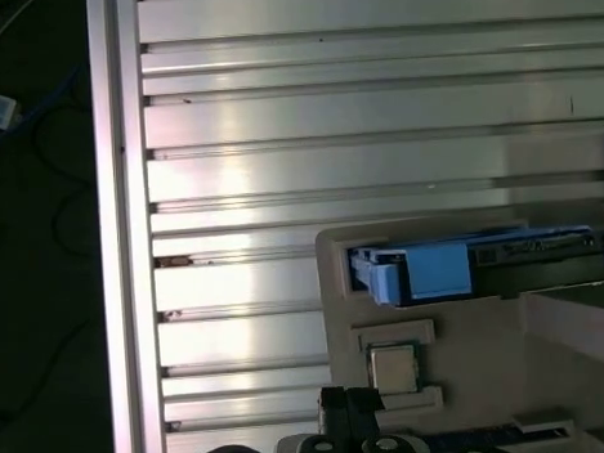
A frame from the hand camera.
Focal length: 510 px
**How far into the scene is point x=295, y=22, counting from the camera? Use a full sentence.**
From the lens, point x=295, y=22 is about 0.382 metres away.

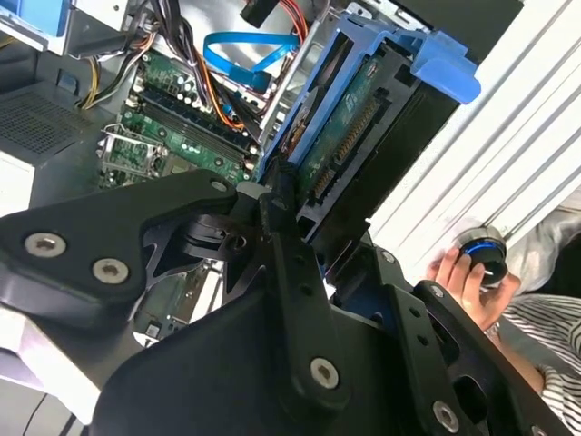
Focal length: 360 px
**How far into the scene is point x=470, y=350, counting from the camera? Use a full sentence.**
From the lens, point x=470, y=350 is about 0.099 metres away.

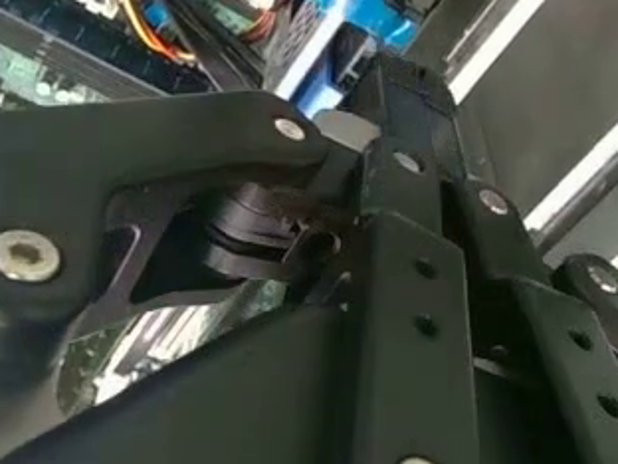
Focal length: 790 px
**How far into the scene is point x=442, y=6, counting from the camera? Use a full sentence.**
From the lens, point x=442, y=6 is about 0.200 metres away.

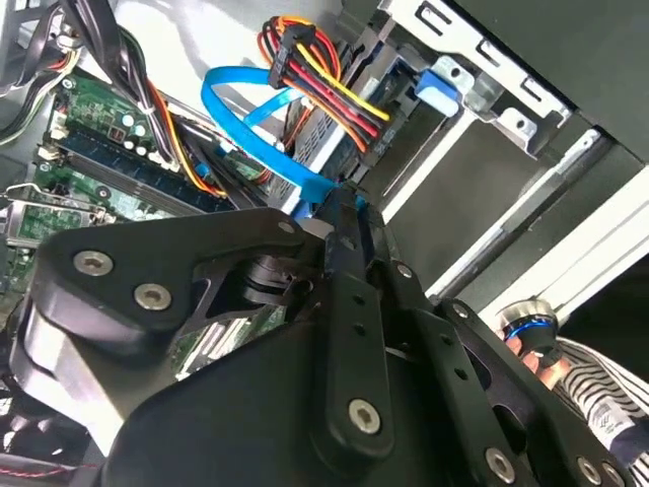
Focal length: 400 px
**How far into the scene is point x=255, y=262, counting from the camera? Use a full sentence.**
From the lens, point x=255, y=262 is about 0.103 metres away.

